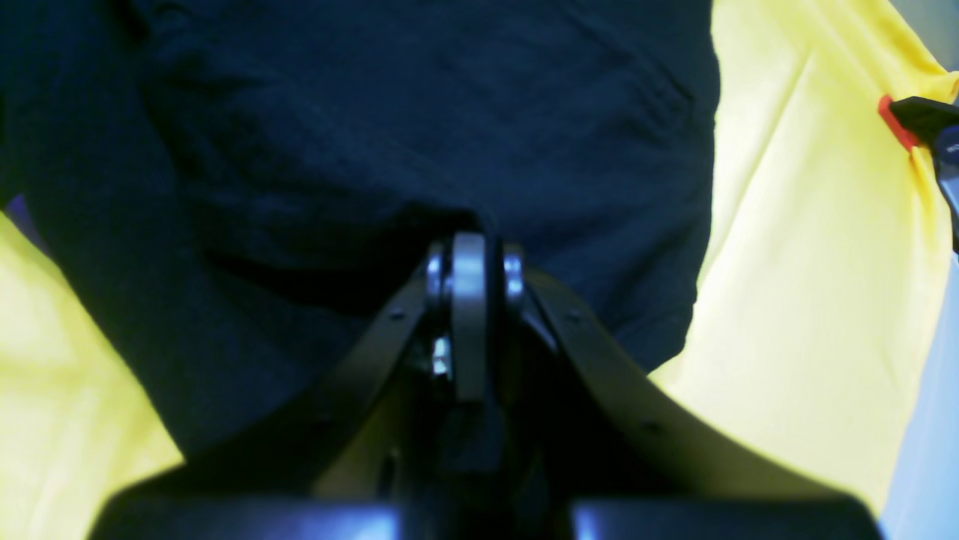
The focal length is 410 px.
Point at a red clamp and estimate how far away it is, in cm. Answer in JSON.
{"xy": [892, 119], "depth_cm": 36.3}
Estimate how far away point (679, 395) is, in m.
0.221
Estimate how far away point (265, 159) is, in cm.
14.1
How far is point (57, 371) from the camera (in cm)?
13.3
